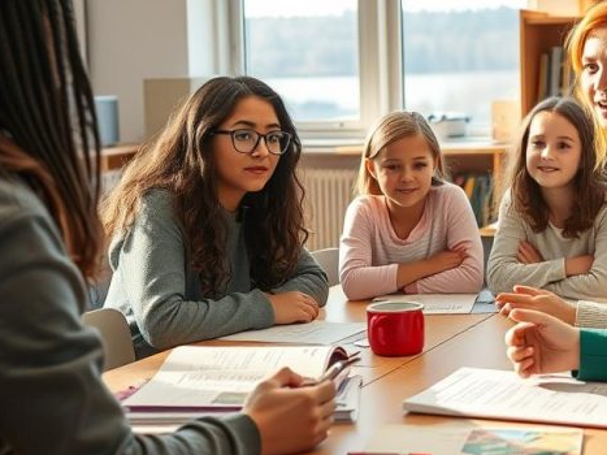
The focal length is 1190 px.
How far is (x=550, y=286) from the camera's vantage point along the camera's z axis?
109 inches

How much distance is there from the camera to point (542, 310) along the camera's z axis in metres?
2.14

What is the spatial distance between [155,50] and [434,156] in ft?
12.3

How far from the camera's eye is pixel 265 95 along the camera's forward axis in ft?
8.70

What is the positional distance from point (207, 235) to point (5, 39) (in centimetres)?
134

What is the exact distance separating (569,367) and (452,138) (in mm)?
4352

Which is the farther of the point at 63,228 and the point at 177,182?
the point at 177,182

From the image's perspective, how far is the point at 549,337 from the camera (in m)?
1.81

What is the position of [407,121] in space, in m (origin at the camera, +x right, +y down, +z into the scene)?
(0.27, -0.27, 3.04)

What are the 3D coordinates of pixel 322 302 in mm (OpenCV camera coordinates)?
(45, 169, 2713)

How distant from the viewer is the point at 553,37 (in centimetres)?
579

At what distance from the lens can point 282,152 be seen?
269cm

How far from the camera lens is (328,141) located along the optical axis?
257 inches

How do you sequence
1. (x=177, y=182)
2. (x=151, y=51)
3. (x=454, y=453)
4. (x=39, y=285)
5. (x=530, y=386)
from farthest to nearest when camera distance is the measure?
1. (x=151, y=51)
2. (x=177, y=182)
3. (x=530, y=386)
4. (x=454, y=453)
5. (x=39, y=285)

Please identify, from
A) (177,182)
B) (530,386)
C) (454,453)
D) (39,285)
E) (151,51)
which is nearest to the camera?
(39,285)

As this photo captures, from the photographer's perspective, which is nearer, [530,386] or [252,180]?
[530,386]

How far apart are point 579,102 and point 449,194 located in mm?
682

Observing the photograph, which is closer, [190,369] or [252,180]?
[190,369]

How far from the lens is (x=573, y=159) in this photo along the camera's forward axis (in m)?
2.92

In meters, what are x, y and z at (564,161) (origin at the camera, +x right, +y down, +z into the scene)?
(0.65, -0.16, 2.92)

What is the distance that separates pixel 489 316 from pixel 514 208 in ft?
1.99

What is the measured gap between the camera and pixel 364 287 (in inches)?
112

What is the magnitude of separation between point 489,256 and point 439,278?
0.66 ft
